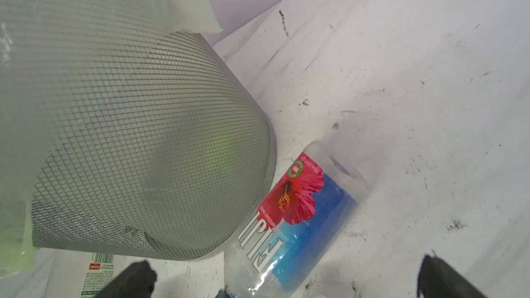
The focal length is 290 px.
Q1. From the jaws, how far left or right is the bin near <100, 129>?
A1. 11.1 centimetres to the left

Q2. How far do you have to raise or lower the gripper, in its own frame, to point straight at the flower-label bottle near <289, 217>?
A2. 8.9 centimetres down

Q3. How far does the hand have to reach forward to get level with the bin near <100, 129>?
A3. roughly 8.6 centimetres

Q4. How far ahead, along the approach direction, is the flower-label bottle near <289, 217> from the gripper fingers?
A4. roughly 11.2 centimetres

